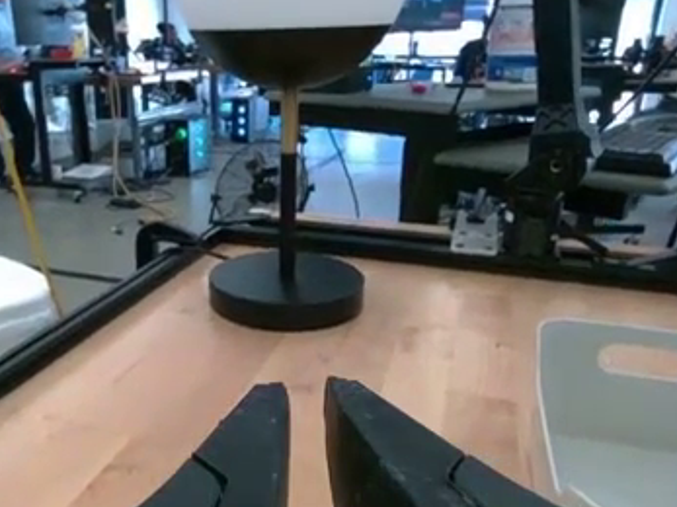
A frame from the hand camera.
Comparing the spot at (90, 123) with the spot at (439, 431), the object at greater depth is the spot at (90, 123).
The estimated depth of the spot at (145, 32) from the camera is 4.67 meters.
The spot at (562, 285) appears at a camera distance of 0.73 meters.
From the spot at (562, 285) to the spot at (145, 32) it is 4.62 meters.
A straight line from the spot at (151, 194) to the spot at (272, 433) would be 4.18 meters long.
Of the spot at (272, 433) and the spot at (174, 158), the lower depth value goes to the spot at (272, 433).
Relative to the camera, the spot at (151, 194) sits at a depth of 4.05 meters.
